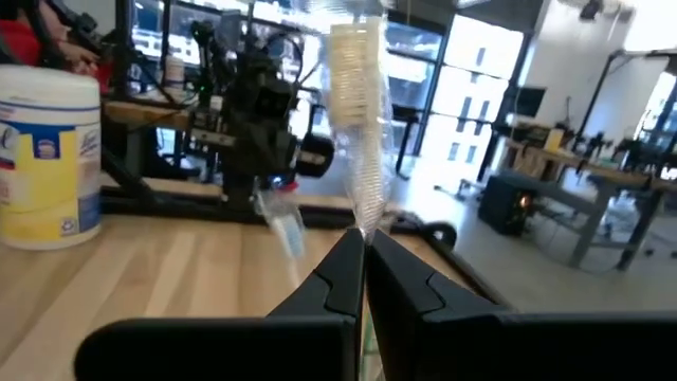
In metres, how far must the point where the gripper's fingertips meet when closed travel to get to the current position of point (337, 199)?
0.650

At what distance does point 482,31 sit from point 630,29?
5.895ft

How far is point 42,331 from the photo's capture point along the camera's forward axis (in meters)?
0.313

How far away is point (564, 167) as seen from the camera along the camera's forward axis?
3300 millimetres

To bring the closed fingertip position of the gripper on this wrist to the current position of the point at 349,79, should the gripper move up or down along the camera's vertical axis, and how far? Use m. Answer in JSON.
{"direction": "up", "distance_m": 0.051}

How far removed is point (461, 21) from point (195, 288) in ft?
16.763

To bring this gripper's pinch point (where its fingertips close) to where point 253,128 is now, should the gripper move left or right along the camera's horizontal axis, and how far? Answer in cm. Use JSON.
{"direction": "left", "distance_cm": 10.8}

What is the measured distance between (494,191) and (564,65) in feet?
9.142

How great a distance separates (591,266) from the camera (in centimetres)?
281.3

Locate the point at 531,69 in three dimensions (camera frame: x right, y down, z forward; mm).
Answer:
(2688, -1624, 4699)

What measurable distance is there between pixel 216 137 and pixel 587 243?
319.7 cm

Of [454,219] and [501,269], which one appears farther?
[454,219]

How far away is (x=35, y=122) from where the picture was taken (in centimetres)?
37.1

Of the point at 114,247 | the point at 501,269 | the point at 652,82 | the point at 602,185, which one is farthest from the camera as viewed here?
the point at 652,82

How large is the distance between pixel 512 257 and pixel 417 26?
3292 millimetres

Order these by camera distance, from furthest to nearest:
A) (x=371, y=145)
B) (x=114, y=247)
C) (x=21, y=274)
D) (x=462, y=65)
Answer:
1. (x=462, y=65)
2. (x=114, y=247)
3. (x=21, y=274)
4. (x=371, y=145)

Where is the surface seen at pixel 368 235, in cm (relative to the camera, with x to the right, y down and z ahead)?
(0.9, 1.4, 9.8)

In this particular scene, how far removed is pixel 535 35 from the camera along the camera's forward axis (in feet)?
15.182

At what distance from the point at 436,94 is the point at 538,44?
1.499 m

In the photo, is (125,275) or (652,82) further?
(652,82)

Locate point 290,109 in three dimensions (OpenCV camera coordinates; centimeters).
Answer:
(-5.7, -9.5, 42.0)

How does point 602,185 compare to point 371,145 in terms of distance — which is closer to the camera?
point 371,145

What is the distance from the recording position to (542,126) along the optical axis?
3388 millimetres

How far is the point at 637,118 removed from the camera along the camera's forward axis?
3290 millimetres

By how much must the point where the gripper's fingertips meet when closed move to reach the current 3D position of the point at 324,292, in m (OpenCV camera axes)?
(-0.013, 0.002, -0.044)

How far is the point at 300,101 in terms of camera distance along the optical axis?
0.432 m

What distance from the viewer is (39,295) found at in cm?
35.2
